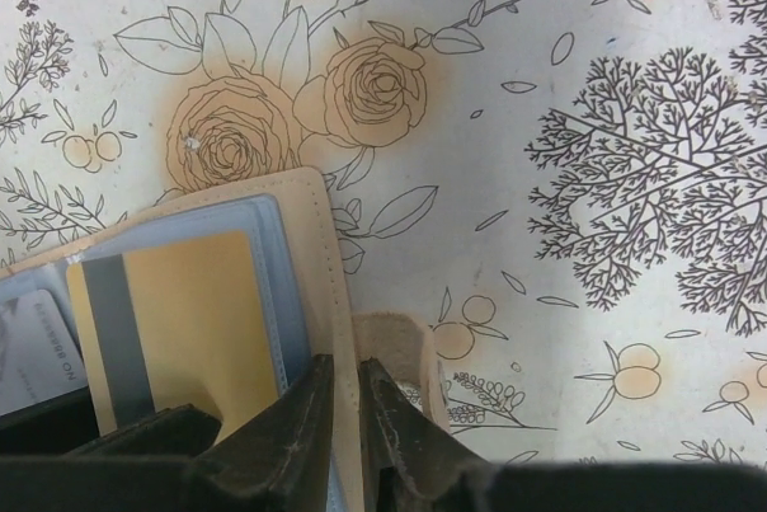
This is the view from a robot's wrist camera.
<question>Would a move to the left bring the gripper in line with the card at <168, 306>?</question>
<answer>Yes</answer>
